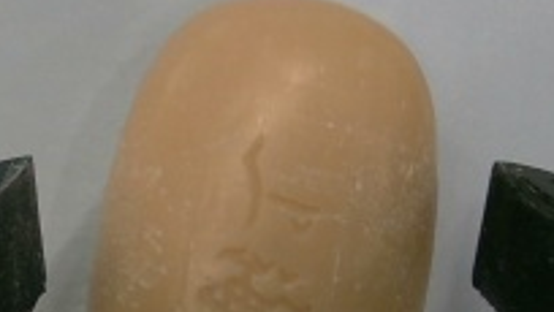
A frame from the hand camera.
[INFO] the point at (172, 99) depth from viewpoint (millimetres): 101
[INFO] the soap bar near (264, 256) z-depth (millimetres): 90
[INFO] the point at (351, 242) depth (from camera) (millimetres): 93
